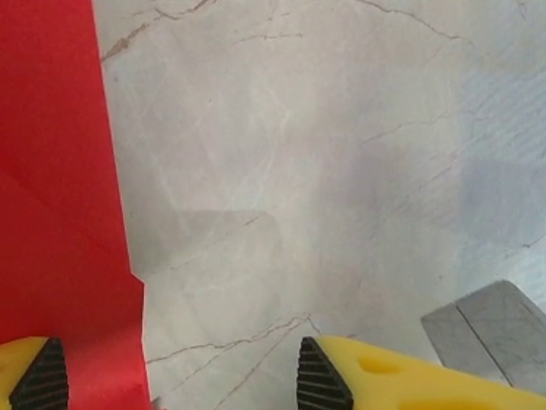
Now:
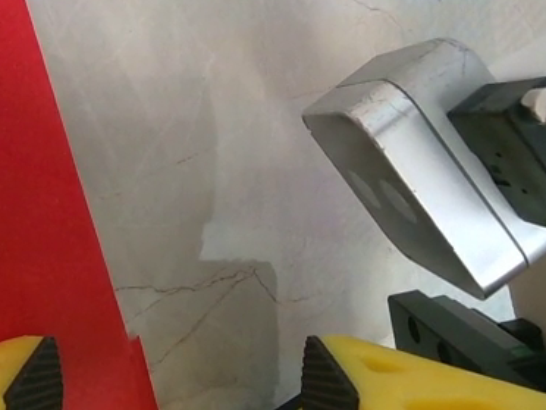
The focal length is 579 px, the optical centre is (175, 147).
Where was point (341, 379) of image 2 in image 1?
on the gripper
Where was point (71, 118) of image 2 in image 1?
[148, 196]
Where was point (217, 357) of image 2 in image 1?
[267, 401]
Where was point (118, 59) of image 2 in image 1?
[196, 131]
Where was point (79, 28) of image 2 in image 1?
[162, 106]
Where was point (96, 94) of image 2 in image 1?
[173, 169]
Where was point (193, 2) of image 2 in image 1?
[273, 61]
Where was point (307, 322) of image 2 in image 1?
hidden
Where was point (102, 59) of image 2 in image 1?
[181, 134]
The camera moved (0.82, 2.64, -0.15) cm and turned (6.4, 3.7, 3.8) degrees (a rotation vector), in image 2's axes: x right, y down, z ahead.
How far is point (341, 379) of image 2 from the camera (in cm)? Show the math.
Same point in image 1: it moves with the camera, so can't triangulate
Depth by eye ≈ 7.5 cm
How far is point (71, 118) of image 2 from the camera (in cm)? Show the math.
Same point in image 1: (148, 196)
Lens distortion: small
With the camera's turn undone = (148, 196) rotated by (-6.4, -3.7, -3.8) degrees = (115, 265)
Parallax in y = 265 - 118 = 147 px
Pixels from centre = 265 - 147 = 118 px
Depth = (focal length · move down - pixels from centre · move ahead) / parallax = (579 · 2.64 - 118 · (-0.15)) / 147 = (1528.56 - (-17.7)) / 147 = 1546.26 / 147 = 10.5 cm
